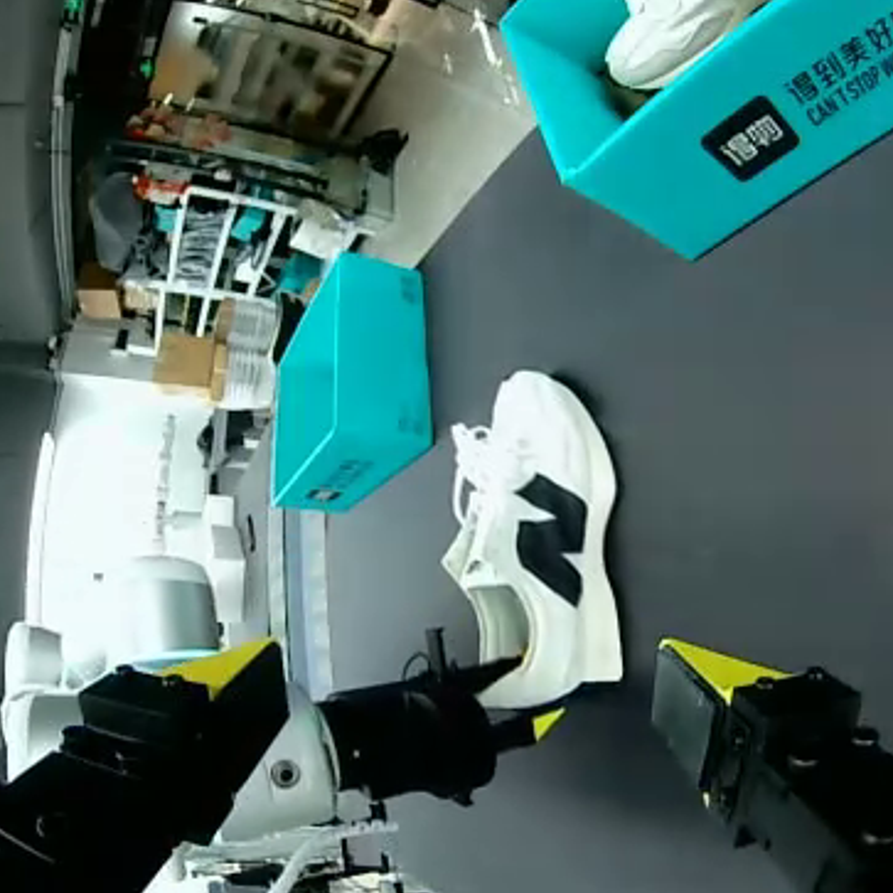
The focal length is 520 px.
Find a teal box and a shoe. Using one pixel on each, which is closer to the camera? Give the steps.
Teal box: pixel (353, 421), depth ≈ 62.9 cm
Shoe: pixel (527, 567), depth ≈ 37.2 cm
Comparison: 37.2 < 62.9
Answer: shoe
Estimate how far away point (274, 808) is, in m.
0.217
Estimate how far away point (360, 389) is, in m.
0.649
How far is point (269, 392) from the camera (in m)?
2.870
